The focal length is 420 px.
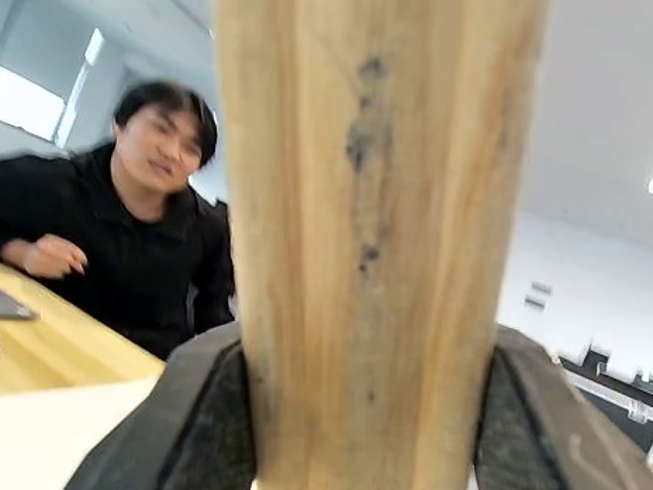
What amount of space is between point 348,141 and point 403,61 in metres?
0.013

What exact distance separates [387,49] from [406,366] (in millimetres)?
48

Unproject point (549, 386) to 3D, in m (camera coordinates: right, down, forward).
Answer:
(0.034, 0.022, 0.062)

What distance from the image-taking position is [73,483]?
5.4cm

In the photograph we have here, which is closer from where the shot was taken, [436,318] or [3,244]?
[436,318]

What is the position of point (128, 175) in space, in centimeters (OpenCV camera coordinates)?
(-42.0, -14.6, 95.8)

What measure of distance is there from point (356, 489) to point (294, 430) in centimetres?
1.6

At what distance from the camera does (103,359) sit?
0.675 meters

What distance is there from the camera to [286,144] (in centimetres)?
6.8

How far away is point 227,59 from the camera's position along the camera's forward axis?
70 millimetres

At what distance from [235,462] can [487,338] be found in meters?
0.048

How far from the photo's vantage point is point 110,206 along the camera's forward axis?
971mm

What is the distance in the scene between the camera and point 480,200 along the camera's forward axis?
63 mm

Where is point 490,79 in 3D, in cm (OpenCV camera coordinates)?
(2.3, -2.3, 6.1)

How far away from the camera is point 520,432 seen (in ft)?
0.194

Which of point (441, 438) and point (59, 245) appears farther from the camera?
point (59, 245)

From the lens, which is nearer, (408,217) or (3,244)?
(408,217)

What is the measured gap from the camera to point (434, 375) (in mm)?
69

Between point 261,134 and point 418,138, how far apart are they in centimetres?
2.4

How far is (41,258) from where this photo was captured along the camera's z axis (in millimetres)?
904
